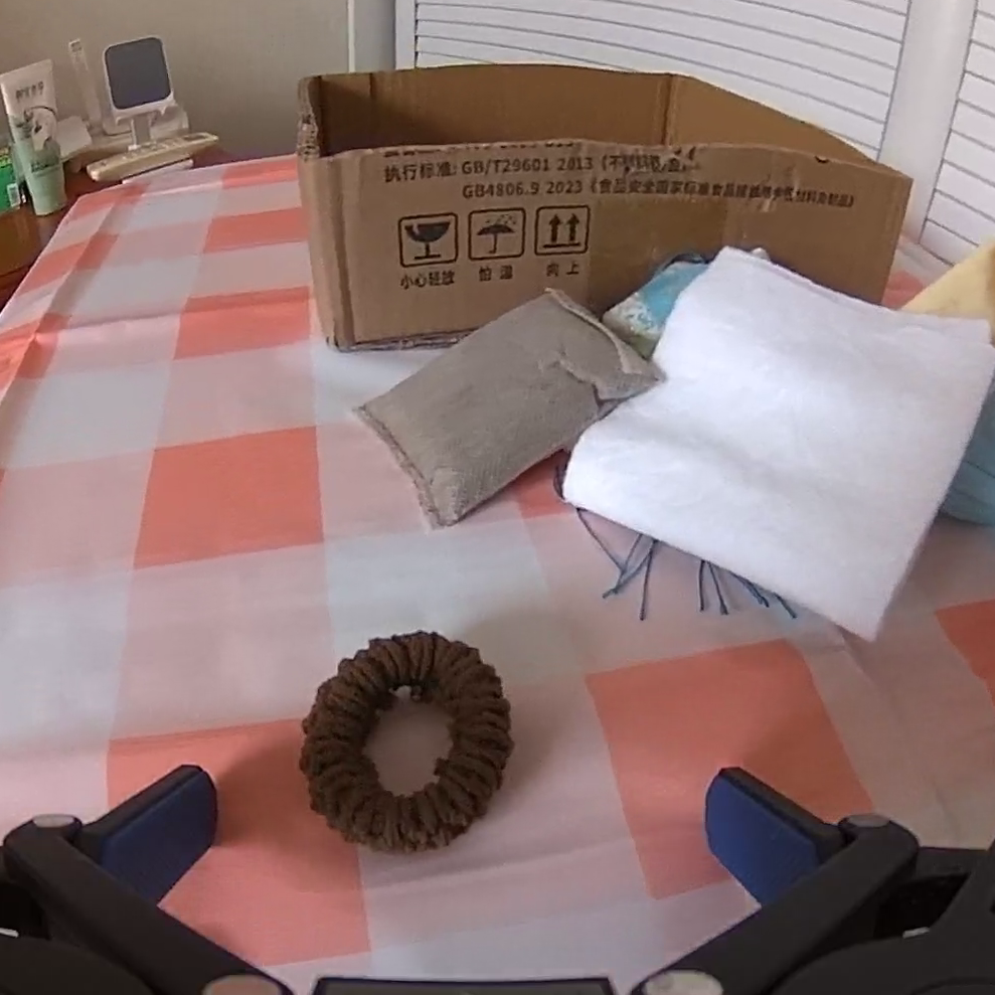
Is the white cloth at (798, 445) closer to the right or left edge of the photo?
=> right
Which way, left or right, should the white cloth at (798, 445) be pushed, as seen from the camera, to bring it to the middle of the picture?
=> left
